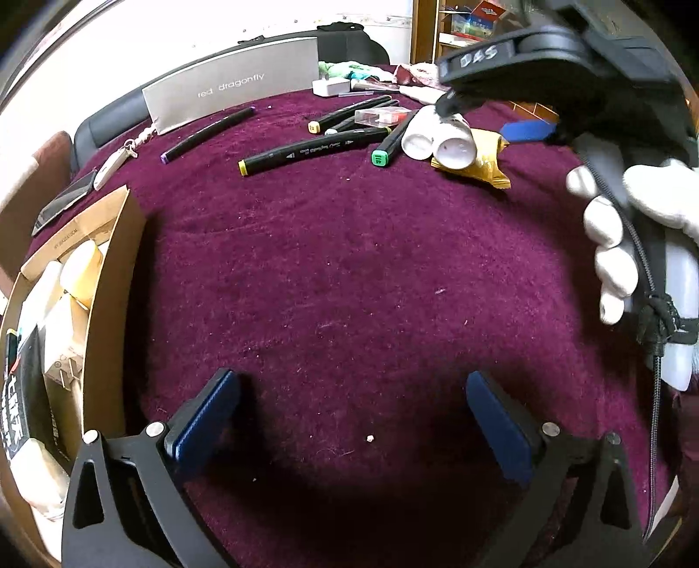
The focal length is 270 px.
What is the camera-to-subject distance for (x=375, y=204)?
172 mm

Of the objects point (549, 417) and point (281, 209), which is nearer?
point (549, 417)

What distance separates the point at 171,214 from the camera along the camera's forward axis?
17.7 cm

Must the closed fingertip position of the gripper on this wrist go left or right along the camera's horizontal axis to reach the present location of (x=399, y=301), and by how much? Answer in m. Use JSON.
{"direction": "right", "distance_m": 0.025}

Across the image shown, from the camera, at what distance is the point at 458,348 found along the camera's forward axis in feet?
0.387

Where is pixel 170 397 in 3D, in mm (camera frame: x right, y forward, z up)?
(-88, 102, -50)

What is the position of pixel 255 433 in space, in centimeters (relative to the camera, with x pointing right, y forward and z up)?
(-4.0, 9.7, -5.8)

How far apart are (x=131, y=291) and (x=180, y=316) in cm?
5.6

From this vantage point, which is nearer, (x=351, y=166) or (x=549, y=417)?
(x=549, y=417)

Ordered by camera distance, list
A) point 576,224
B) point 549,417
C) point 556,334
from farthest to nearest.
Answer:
point 576,224
point 556,334
point 549,417

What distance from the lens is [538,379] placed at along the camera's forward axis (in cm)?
10.6

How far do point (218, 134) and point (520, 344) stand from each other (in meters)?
0.368

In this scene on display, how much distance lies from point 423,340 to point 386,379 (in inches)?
1.01

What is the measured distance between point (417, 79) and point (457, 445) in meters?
0.492

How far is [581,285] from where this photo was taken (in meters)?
0.136

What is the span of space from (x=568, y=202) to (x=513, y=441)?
25.2cm

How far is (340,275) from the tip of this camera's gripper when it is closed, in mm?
47

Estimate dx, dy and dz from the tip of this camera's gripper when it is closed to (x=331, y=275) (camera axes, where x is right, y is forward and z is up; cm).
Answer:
(-1.0, 1.0, 4.5)

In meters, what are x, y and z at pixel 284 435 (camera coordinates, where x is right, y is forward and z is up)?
(-0.027, 0.097, -0.057)

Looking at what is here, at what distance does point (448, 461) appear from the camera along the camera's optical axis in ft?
0.295

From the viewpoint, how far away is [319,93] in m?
0.314

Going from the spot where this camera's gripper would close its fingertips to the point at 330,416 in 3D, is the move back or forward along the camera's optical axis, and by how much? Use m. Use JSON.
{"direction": "back", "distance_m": 0.028}

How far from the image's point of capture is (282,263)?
0.478 ft

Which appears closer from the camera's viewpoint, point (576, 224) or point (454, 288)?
point (454, 288)

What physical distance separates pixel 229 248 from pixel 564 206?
0.285m

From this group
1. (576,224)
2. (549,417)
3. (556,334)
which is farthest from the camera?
(576,224)

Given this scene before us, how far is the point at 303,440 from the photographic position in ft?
0.317
